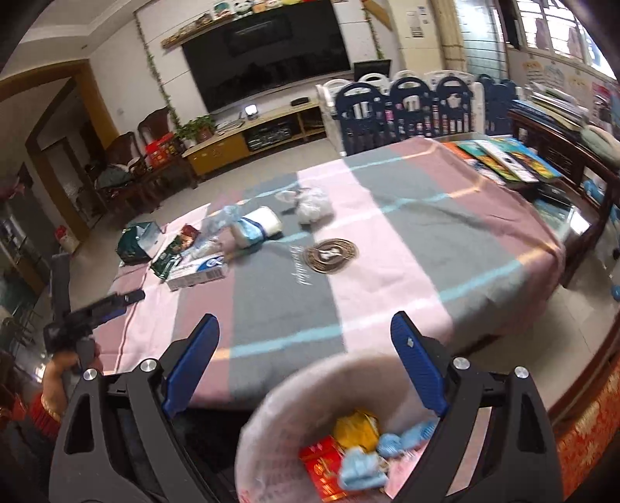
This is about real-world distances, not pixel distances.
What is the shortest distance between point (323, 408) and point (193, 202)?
7.037 ft

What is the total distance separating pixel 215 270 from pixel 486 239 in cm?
46.4

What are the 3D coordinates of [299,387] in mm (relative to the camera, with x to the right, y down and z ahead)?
(-8, 147, 226)

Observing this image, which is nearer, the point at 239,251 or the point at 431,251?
the point at 431,251

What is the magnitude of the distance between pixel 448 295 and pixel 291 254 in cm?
25.6

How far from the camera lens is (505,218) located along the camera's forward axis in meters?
0.306

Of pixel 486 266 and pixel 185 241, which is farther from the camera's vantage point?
pixel 185 241

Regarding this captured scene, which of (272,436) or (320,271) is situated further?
(320,271)

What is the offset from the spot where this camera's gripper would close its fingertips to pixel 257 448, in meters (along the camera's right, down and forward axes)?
(-0.055, 0.177, 0.058)

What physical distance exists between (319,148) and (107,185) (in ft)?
8.115

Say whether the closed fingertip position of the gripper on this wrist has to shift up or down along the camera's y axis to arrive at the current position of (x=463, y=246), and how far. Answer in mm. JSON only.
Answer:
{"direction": "up", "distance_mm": 44}

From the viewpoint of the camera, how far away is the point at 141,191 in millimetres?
2138

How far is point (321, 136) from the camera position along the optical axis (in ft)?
7.460

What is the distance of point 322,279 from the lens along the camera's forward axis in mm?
346

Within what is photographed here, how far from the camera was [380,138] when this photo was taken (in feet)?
4.822

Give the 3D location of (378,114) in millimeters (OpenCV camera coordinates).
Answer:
(473, -909, 1347)

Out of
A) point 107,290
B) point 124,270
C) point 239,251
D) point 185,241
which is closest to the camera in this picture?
point 239,251

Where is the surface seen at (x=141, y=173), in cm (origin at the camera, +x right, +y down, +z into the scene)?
(-183.2, -85.3, 206.7)

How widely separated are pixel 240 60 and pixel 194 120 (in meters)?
0.828

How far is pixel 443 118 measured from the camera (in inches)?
52.97

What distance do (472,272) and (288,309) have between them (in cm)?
26.4

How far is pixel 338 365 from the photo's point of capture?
23.5cm

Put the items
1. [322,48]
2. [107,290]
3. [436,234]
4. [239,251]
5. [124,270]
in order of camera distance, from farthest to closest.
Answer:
[322,48] → [107,290] → [124,270] → [239,251] → [436,234]

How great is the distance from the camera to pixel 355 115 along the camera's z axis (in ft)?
4.484

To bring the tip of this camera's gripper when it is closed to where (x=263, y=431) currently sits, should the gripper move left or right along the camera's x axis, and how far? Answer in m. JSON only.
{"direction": "left", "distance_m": 0.048}

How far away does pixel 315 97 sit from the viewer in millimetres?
2201

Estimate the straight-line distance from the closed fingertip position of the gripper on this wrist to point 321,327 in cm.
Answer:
17.1
